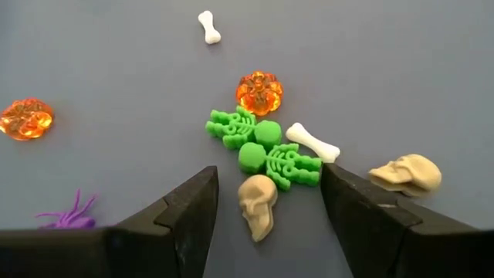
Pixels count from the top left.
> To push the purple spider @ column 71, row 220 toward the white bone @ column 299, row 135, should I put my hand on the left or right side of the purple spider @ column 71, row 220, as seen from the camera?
Left.
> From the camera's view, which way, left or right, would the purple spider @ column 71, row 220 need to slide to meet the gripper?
Right.
